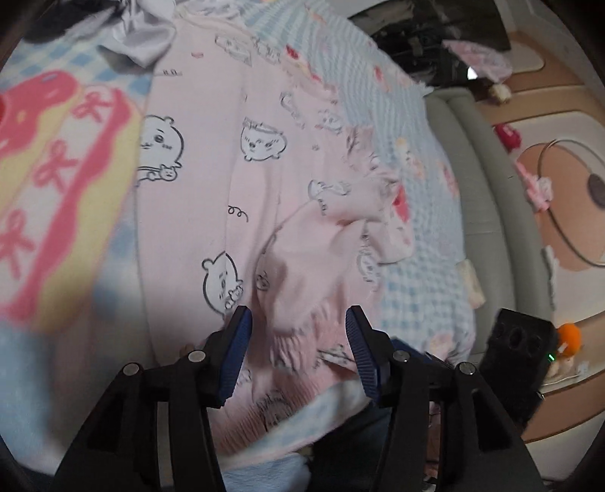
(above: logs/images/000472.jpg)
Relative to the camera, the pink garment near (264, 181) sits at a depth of 7 inches.
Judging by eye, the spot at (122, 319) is 3 inches from the camera.
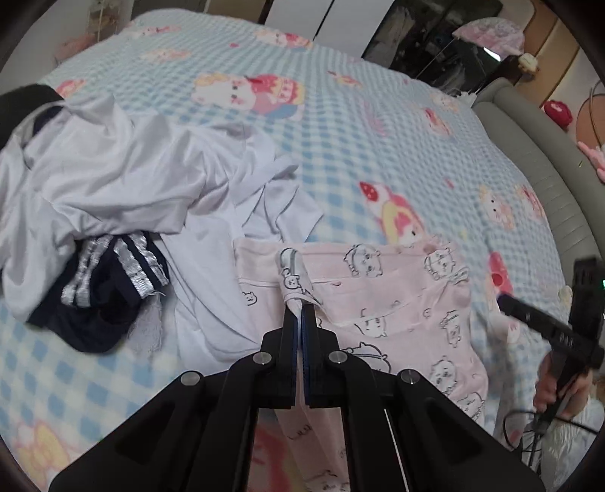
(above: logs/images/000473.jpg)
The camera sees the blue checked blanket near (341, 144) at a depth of 13 inches.
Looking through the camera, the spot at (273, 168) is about 9 inches away.
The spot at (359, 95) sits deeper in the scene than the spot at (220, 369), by 15 inches.
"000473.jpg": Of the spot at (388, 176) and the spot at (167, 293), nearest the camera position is the spot at (167, 293).
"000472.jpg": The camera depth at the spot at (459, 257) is 27 inches.
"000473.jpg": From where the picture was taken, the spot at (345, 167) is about 11 inches away.
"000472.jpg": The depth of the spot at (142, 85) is 4 inches.
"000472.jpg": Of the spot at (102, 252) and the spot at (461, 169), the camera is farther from the spot at (461, 169).
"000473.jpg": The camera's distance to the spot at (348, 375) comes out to 3 inches.
